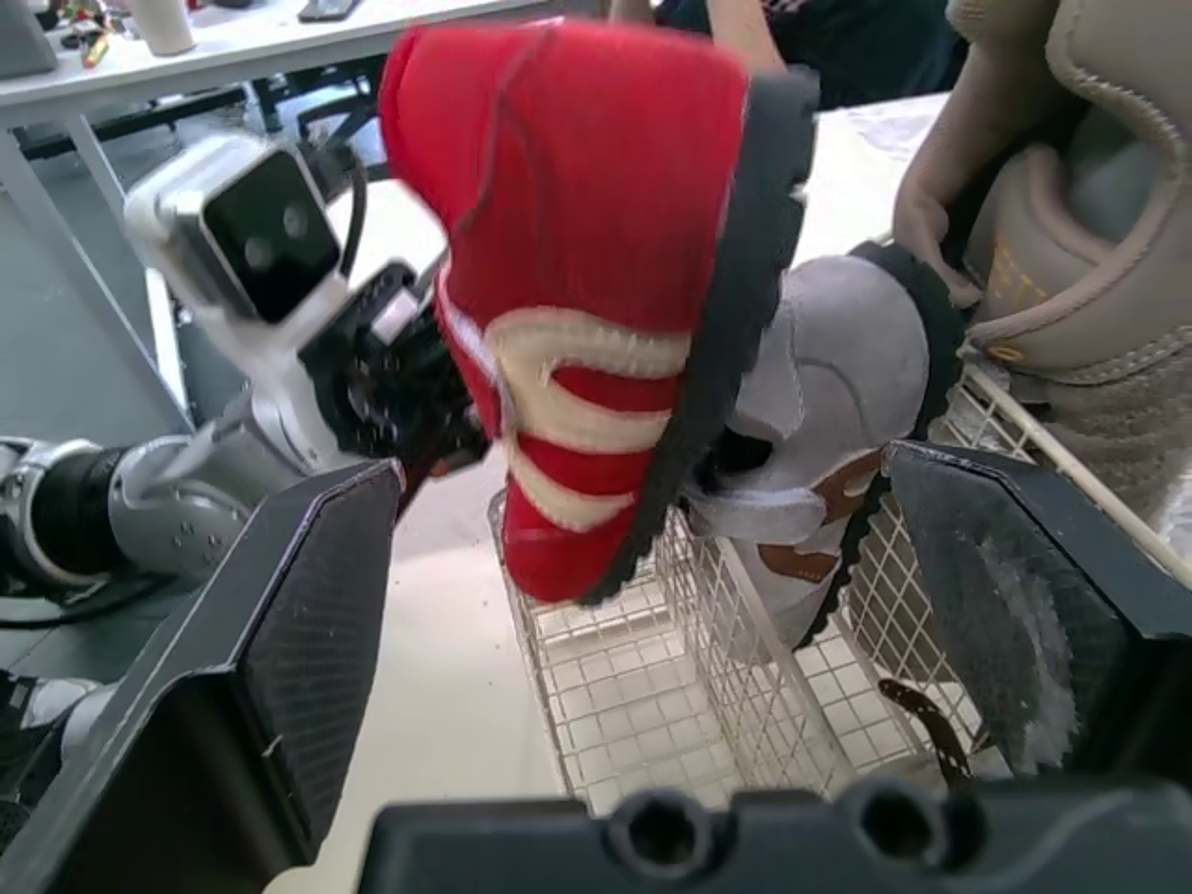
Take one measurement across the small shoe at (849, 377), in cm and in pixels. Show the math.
Actual size: about 9.9 cm
Edges: (753, 582), (908, 253)
Apparent size = sqrt((908 - 753)^2 + (582 - 253)^2) = 364 px
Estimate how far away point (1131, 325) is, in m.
0.14
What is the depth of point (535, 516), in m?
0.16
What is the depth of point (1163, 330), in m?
0.14
